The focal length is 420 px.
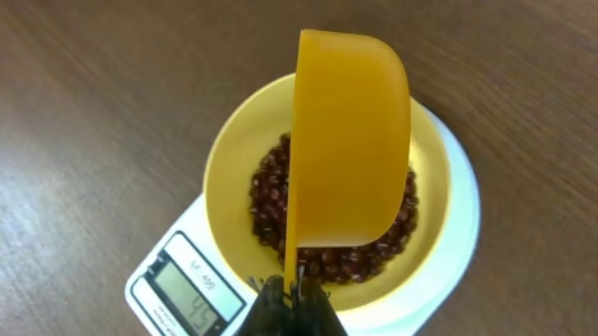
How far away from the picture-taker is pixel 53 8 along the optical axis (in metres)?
0.390

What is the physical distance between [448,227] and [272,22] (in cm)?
20.9

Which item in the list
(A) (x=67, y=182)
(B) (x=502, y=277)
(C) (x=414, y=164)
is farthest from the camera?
(A) (x=67, y=182)

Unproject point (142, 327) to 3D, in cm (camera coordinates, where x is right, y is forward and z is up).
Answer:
(-10.7, 29.0, -10.9)

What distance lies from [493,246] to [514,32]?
149mm

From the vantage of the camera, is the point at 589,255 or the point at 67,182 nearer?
the point at 589,255

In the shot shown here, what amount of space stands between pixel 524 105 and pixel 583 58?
0.167 feet

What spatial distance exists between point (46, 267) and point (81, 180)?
2.75 inches

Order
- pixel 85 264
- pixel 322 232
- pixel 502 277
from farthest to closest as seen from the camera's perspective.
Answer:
pixel 85 264 > pixel 502 277 > pixel 322 232

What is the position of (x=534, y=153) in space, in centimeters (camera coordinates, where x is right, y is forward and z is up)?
(14.9, 26.2, 0.9)

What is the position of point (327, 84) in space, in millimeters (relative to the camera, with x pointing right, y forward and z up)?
(7, 106, 22)

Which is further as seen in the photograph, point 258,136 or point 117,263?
point 117,263

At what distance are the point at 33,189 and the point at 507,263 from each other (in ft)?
1.170

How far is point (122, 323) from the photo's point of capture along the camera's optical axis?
29.4cm

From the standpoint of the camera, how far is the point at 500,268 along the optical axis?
0.250 metres

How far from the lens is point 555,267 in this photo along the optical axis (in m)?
0.244

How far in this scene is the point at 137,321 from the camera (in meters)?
0.292

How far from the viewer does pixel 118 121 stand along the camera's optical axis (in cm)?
33.9

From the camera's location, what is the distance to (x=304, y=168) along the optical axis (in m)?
0.102

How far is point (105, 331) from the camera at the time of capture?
296 mm

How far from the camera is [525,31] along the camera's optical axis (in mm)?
283

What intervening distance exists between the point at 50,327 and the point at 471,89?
345 millimetres

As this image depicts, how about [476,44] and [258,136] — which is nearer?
[258,136]
